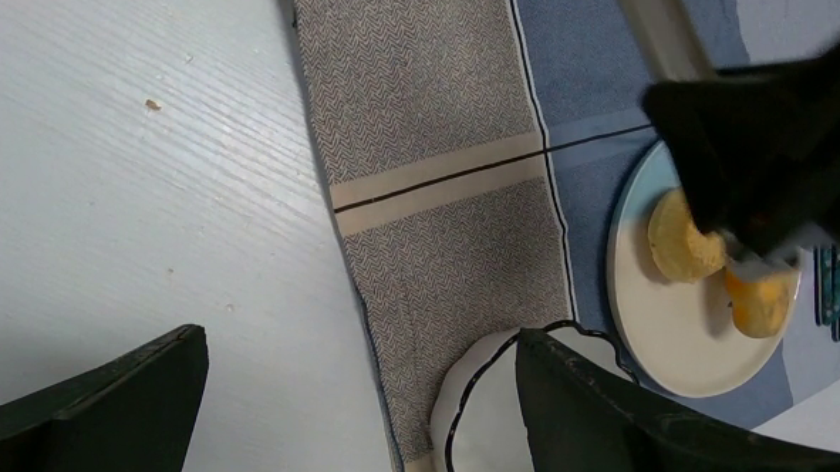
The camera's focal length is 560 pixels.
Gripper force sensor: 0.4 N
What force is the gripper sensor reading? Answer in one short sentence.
The gripper force sensor reads 0.4 N.
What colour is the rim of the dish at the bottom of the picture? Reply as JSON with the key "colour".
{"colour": "black"}
fingertips to the plate located at (x=660, y=336), forward component along the tool axis only in cm?
14.2 cm.
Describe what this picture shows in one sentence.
A wrist or gripper camera looks down at a pale tabletop with a striped cloth on it, a plate holding two yellowish food-like items, and a white dish with a dark wavy rim, with dark gripper parts in view.
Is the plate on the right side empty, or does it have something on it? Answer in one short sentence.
It has something on it.
